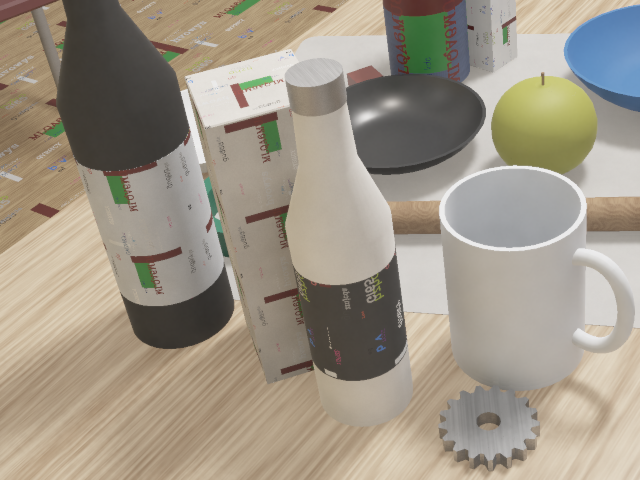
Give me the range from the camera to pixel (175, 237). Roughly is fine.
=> 26in
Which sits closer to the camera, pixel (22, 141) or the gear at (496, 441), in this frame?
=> the gear at (496, 441)
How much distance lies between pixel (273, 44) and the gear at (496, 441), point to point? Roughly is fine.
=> 86in
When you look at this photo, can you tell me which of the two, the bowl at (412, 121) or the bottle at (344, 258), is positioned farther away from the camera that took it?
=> the bowl
